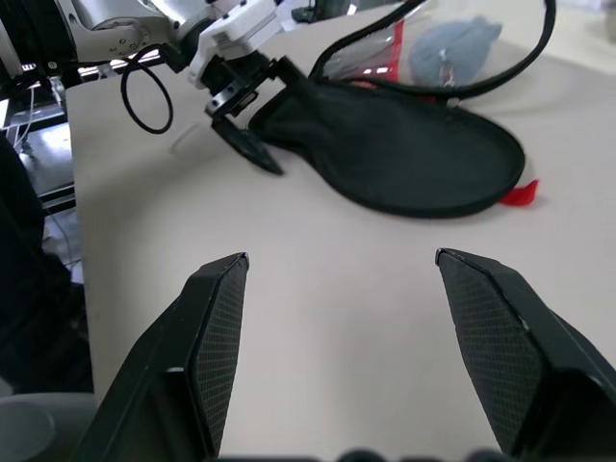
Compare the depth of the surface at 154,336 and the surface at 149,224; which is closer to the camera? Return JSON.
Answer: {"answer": "surface at 154,336"}
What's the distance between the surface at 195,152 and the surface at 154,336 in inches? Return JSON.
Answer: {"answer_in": 13.1}
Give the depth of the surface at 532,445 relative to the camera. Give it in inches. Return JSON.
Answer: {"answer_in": 2.6}
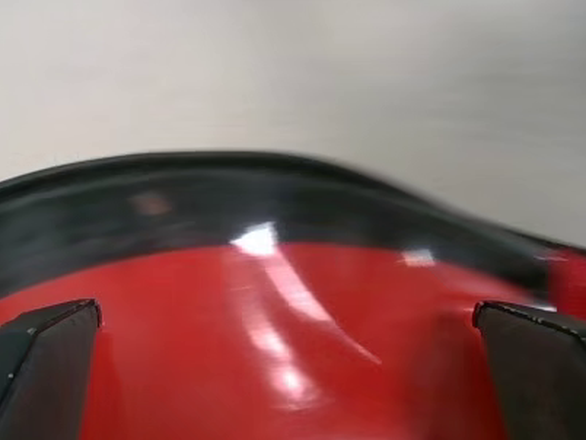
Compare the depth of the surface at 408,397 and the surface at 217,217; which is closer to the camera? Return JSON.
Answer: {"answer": "surface at 408,397"}
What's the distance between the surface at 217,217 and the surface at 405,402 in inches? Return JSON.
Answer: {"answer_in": 2.2}
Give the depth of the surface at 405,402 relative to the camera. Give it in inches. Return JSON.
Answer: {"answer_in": 4.0}
